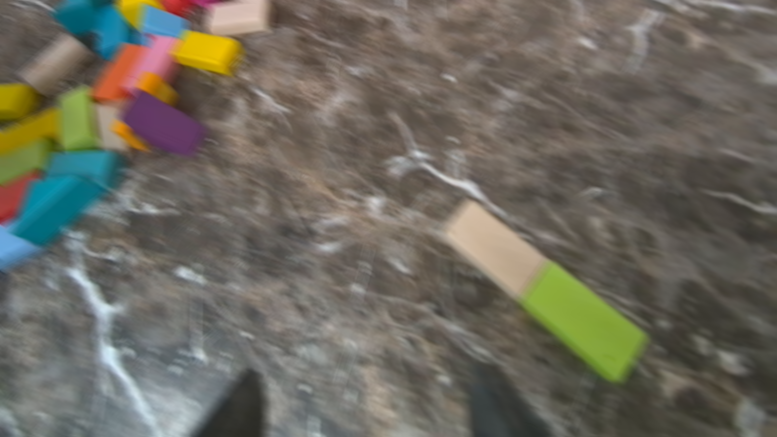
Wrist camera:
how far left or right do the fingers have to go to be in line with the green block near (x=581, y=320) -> Right: 12.0 centimeters
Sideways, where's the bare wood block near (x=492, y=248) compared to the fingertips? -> Right: 7.7 centimeters
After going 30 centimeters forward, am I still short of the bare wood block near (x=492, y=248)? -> No
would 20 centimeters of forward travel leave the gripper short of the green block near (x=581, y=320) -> No
